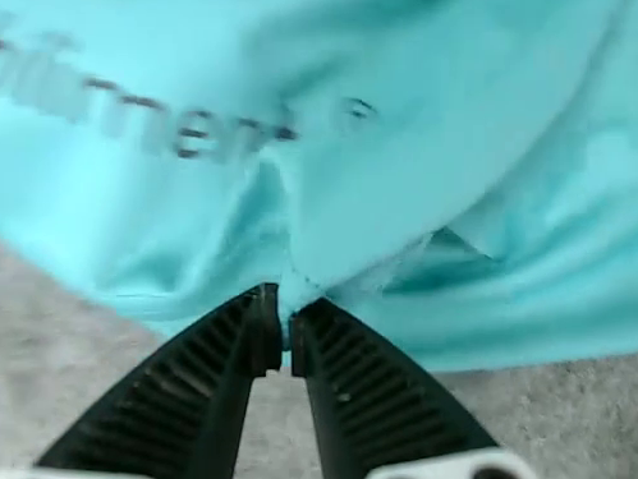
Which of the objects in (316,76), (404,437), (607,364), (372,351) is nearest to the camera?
(404,437)

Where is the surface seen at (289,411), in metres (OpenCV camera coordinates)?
(-0.010, 0.060, 0.205)

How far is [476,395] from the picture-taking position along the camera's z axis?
0.211 meters

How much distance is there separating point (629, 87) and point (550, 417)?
0.117m

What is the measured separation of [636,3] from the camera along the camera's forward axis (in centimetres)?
18.1

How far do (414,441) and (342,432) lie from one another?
0.011 meters

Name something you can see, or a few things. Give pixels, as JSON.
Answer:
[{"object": "teal shirt", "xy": [449, 86]}]

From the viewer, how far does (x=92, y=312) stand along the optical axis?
0.629ft

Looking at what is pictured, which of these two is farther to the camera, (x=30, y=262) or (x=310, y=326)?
(x=30, y=262)

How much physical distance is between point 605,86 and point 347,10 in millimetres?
83

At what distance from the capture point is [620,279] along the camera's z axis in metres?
0.175

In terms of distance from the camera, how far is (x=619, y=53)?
0.180 metres

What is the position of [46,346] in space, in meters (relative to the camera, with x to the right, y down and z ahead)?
(-0.089, 0.035, 0.192)

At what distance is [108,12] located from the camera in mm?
169

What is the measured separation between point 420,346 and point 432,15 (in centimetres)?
10.0

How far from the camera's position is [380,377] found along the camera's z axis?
0.334 ft

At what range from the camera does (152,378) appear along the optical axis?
0.099 metres

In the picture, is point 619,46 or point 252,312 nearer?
point 252,312
